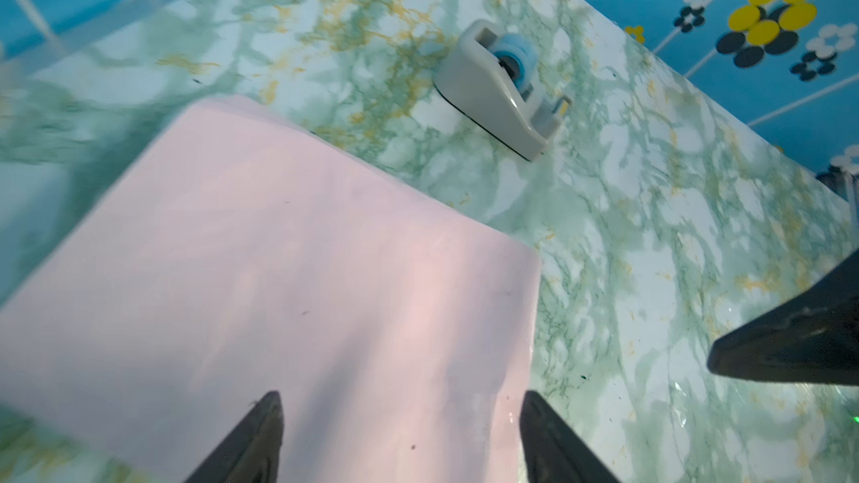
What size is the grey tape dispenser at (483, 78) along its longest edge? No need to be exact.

0.11 metres

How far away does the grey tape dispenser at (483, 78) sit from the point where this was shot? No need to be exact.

0.28 metres

